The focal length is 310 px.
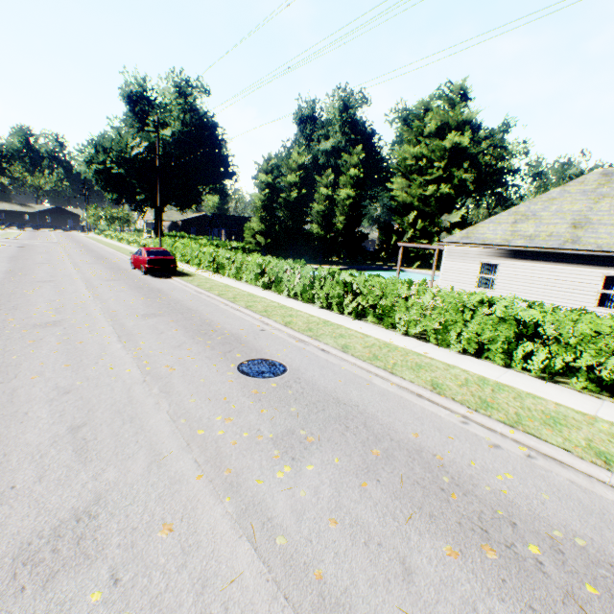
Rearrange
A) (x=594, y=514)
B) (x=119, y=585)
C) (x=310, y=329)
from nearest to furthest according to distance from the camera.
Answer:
(x=119, y=585) → (x=594, y=514) → (x=310, y=329)

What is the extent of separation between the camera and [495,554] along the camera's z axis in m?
3.09

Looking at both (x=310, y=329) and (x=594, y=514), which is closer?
(x=594, y=514)

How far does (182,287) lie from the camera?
1612cm

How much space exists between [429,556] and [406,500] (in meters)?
0.67

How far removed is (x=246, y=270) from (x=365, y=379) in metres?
13.4

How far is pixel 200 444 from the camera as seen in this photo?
4336 millimetres

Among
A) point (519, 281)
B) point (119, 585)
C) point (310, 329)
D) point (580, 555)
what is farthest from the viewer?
point (519, 281)

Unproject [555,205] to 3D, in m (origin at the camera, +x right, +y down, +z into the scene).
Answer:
(13.05, -5.31, 16.09)

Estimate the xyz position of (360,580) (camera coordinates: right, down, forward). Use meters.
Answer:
(0.48, 2.45, 2.75)

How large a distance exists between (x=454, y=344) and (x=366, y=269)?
99.4 ft

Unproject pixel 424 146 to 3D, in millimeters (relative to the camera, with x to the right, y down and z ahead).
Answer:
(15970, -21837, 41719)

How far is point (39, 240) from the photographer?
41312 millimetres

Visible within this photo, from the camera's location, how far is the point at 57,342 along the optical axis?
7.48m

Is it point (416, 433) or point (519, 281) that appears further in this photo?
point (519, 281)

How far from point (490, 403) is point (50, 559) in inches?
265

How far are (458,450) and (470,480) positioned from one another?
2.03 feet

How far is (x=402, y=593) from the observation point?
2680mm

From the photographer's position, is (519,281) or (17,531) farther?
(519,281)

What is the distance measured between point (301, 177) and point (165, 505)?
1566 inches

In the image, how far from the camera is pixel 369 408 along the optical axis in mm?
5688

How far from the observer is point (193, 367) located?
6.74 m

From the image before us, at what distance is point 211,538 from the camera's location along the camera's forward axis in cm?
302
